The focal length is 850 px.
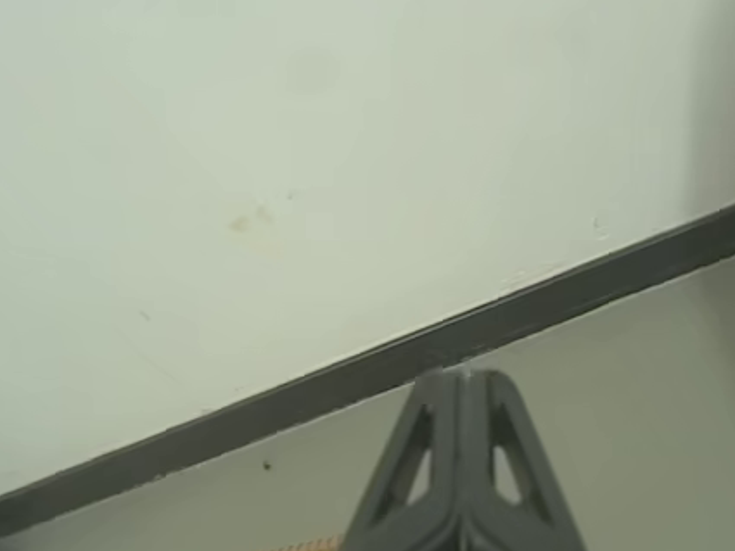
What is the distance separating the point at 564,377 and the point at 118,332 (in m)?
0.366

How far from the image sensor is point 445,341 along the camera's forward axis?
2.357ft

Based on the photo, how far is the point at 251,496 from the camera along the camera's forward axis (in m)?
0.750

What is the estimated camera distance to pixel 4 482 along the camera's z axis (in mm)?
848

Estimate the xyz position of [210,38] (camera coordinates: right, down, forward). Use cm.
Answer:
(-9.5, -14.8, 57.6)

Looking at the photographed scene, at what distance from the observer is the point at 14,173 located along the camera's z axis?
64.4 cm

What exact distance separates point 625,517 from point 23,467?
1.873ft

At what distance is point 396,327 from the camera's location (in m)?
0.716

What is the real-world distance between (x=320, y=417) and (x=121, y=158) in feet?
0.918

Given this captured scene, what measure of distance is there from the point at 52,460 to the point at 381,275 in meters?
0.376

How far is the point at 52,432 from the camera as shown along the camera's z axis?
805 millimetres

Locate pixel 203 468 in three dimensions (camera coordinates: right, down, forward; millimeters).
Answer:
(-150, 181, 806)

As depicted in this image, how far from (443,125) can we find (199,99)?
6.41 inches

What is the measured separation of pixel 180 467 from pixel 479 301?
33.6 centimetres

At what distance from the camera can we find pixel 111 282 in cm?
70.0

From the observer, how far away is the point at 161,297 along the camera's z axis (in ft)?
2.319

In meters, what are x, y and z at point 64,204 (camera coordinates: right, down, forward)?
(-0.213, -0.049, 0.659)

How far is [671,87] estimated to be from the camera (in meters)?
0.575
